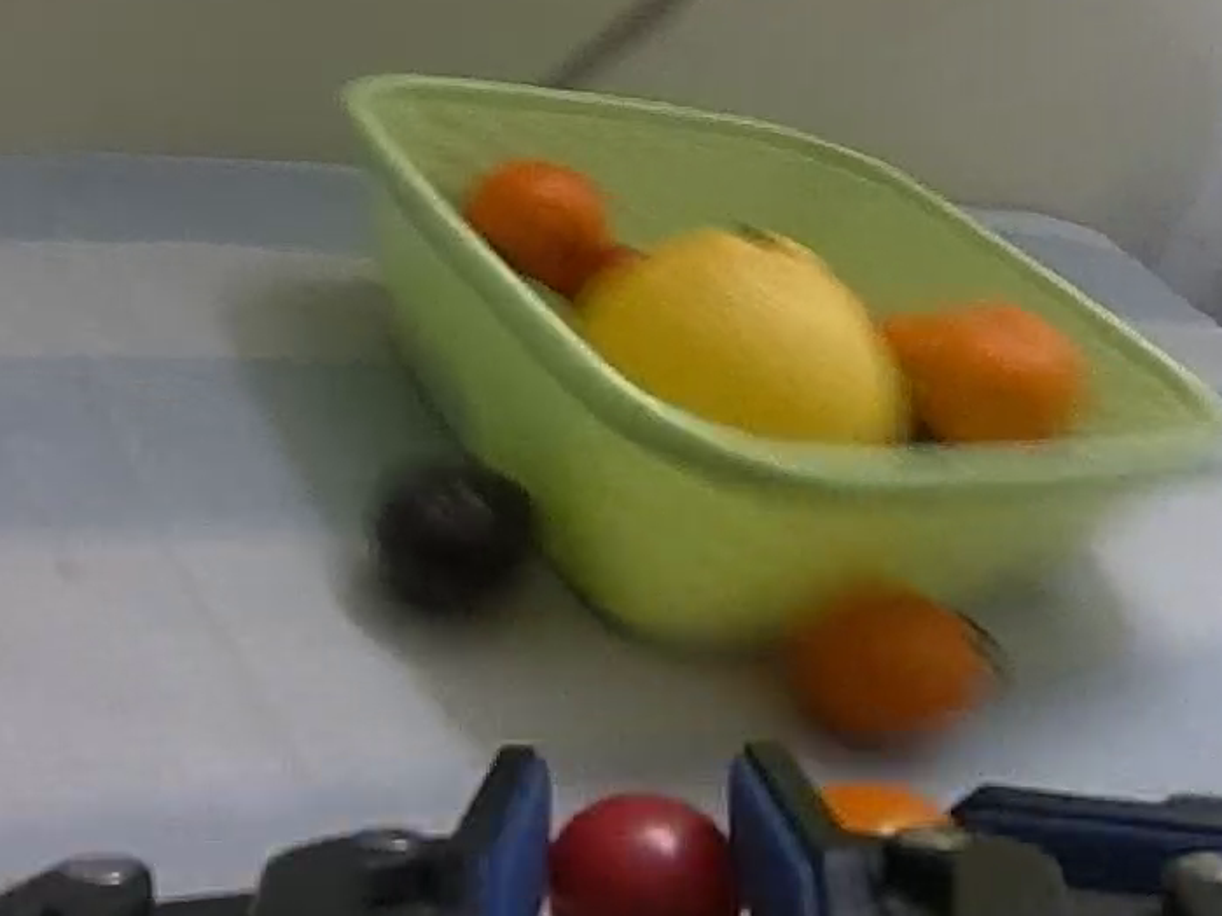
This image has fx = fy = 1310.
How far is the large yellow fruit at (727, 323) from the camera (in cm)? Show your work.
Actual span ≈ 6.2 cm
Edges: (594, 281), (901, 379)
Span in pixels = √((901 − 594)² + (379 − 281)²) = 322 px
Distance from the camera = focal length × actual span / span in pixels = 1310 × 6.2 / 322 = 25.2 cm
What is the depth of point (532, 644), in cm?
23.3
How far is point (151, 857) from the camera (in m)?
0.166
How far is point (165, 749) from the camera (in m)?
0.184
